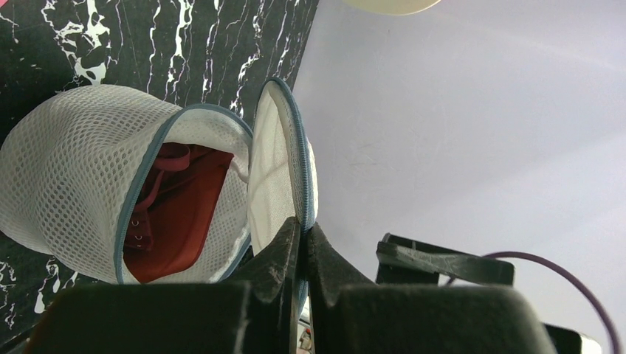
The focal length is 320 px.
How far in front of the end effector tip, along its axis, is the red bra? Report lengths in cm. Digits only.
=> 8.0
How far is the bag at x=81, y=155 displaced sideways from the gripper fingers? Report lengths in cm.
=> left by 13.6
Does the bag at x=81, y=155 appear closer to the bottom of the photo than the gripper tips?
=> no
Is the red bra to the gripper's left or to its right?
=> left
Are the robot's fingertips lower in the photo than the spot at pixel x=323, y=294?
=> no
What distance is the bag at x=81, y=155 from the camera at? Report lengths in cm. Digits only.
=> 19.3
